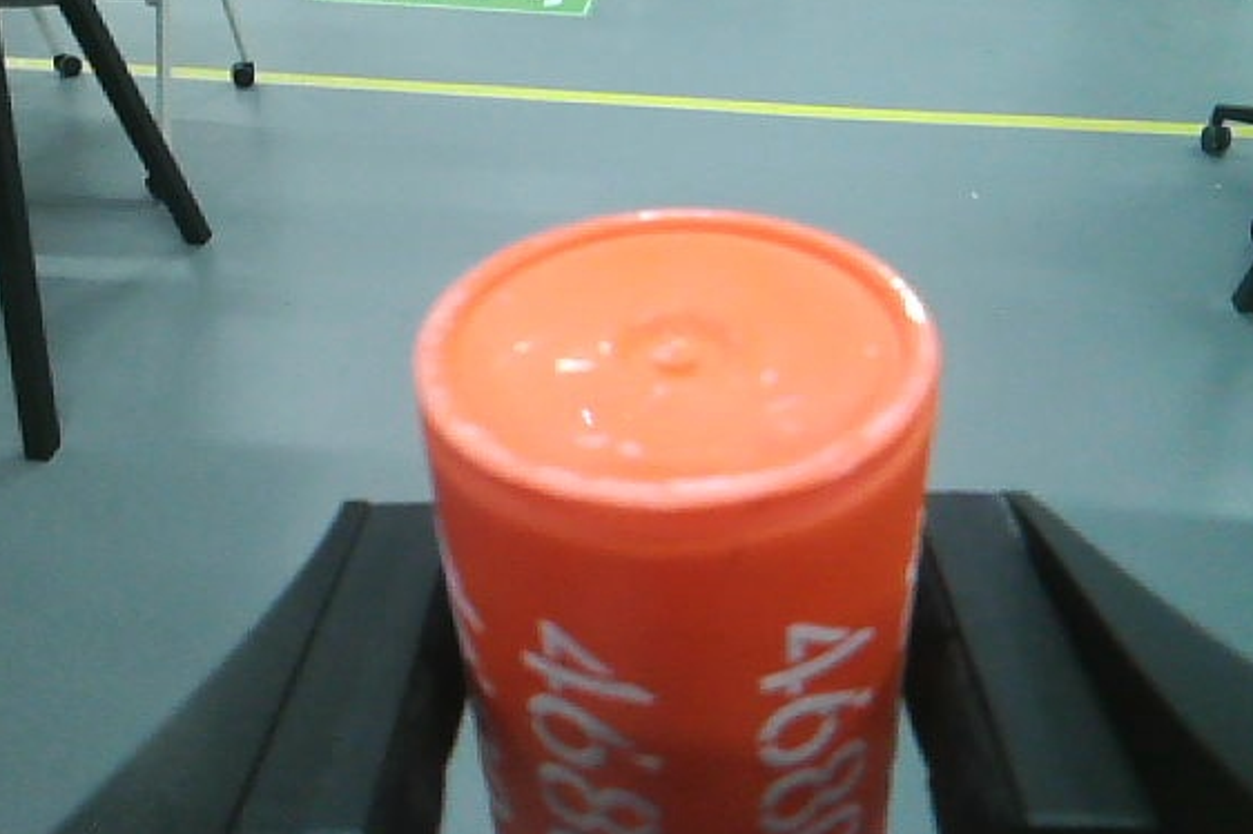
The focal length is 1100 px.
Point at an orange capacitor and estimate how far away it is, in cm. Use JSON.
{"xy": [676, 509], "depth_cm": 7.4}
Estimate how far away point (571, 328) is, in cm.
9.2
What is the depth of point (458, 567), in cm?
8.6
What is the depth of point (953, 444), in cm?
160.9
